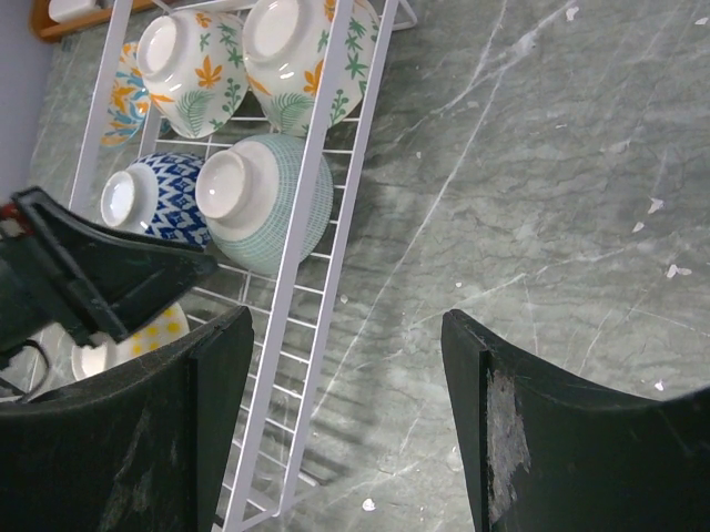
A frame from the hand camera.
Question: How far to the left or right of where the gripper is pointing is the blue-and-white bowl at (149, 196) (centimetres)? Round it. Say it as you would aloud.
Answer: Seventeen centimetres left.

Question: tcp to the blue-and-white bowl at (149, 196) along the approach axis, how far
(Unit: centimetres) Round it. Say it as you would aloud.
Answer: Nineteen centimetres.

